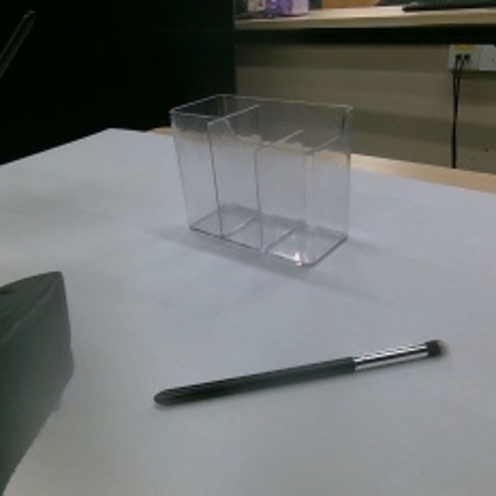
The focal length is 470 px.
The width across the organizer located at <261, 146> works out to 13.4cm.
